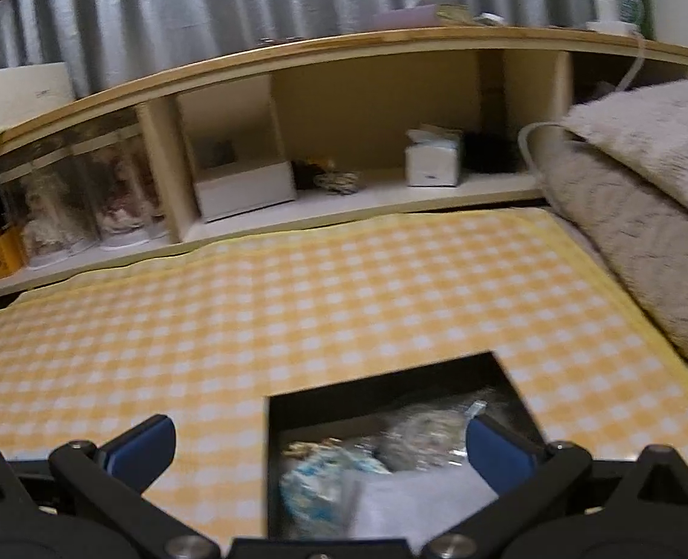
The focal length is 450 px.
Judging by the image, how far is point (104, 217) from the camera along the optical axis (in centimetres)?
77.5

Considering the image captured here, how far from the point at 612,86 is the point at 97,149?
1.077 meters

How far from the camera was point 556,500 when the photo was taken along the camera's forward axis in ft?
0.220

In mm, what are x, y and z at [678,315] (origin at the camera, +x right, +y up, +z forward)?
(370, -33, 395)

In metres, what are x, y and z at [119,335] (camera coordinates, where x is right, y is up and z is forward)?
(-0.306, -0.073, 0.556)

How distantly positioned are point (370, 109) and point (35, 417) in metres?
0.822

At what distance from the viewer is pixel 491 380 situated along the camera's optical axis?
37.3 cm

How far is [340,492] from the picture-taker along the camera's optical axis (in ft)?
0.938

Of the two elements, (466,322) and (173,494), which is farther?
(466,322)

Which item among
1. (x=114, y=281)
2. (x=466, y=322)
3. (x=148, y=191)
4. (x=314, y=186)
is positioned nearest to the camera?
(x=466, y=322)

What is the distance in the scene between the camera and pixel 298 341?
1.680 ft

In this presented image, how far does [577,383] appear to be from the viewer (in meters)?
0.400

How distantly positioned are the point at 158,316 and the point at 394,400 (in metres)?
0.375

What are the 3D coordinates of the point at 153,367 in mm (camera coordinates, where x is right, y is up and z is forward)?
(-229, -104, 499)

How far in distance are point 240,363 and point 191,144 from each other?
1.614 feet

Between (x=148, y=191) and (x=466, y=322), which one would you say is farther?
(x=148, y=191)

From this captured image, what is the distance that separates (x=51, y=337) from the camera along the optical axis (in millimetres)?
566

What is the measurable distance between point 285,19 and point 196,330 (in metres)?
0.705

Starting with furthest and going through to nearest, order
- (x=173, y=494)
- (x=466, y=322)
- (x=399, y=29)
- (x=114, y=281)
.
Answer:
1. (x=114, y=281)
2. (x=399, y=29)
3. (x=466, y=322)
4. (x=173, y=494)

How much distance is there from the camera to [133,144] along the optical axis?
70.6 centimetres

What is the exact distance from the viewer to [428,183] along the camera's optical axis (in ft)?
2.620

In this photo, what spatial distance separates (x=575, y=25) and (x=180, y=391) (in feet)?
3.812

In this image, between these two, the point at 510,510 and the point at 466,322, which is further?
the point at 466,322
